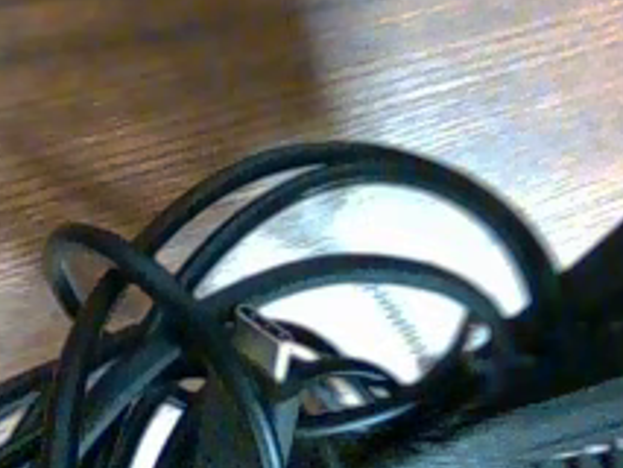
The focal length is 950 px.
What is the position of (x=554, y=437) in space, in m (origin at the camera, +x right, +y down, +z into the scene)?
(0.036, 0.031, 0.154)

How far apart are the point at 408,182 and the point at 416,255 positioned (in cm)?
2.5

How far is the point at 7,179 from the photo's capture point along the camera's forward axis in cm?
18.0

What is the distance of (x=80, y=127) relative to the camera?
0.614ft

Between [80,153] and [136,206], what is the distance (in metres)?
0.017

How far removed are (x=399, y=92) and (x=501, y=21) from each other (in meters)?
0.035

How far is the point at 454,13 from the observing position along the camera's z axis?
243 millimetres

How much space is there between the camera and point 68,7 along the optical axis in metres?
0.181

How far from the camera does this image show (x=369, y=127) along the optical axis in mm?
234

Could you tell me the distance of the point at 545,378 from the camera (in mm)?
158

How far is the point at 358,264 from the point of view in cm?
23.0

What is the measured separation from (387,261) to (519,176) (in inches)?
2.14

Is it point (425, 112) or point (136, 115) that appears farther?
point (425, 112)

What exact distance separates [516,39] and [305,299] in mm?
86

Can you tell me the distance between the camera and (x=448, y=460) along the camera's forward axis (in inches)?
6.32

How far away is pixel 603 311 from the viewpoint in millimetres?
162

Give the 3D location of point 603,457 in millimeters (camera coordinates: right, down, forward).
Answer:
(42, 34, 153)

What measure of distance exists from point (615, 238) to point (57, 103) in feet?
0.338

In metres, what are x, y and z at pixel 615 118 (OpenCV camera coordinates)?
(0.081, -0.031, 0.288)
